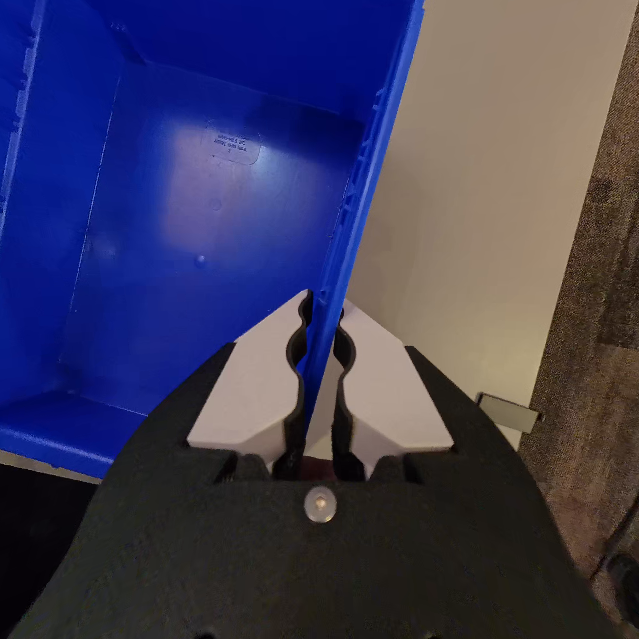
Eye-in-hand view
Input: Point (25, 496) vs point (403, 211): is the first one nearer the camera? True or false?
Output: false
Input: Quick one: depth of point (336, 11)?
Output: 13.2 cm
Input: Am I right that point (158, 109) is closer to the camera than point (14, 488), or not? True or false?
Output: true
